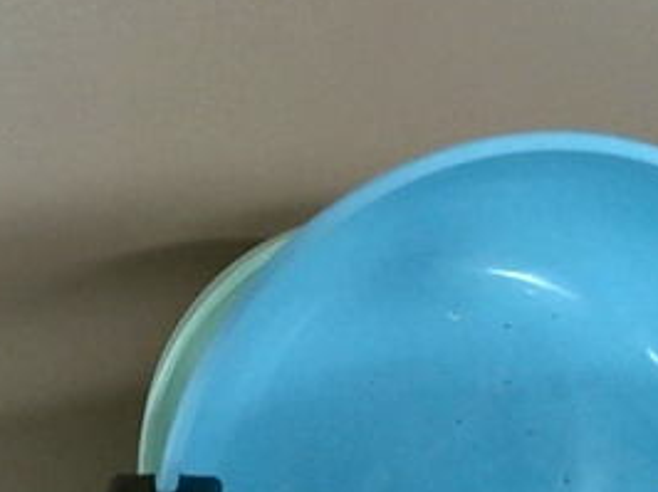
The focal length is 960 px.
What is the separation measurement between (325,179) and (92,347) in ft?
0.30

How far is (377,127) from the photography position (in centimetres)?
31.2

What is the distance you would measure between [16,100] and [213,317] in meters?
0.10

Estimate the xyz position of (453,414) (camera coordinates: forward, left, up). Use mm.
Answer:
(203, -25, -34)

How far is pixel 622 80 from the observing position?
0.34 m

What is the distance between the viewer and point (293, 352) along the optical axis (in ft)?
0.61

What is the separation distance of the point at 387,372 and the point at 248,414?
3.0 cm

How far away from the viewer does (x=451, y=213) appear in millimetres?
179

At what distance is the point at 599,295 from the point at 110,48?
16.0 centimetres

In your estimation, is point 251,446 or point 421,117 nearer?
point 251,446

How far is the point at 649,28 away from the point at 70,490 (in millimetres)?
248

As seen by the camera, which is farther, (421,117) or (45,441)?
(421,117)

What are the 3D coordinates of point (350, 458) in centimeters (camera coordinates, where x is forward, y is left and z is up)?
(19.9, -0.4, -4.3)

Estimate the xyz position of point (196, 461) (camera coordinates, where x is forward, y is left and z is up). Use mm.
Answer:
(179, 25, -40)

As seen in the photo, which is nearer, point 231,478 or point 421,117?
point 231,478

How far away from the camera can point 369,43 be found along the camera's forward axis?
12.05 inches

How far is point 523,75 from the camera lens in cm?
32.7

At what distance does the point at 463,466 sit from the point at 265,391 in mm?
48

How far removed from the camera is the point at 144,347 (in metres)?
0.30

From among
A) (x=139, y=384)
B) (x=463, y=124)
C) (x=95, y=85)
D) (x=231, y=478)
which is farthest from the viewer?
(x=463, y=124)

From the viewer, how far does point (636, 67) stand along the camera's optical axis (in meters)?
0.34

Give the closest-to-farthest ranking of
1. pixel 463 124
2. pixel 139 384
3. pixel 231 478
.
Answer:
1. pixel 231 478
2. pixel 139 384
3. pixel 463 124

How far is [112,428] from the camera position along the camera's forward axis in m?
0.30
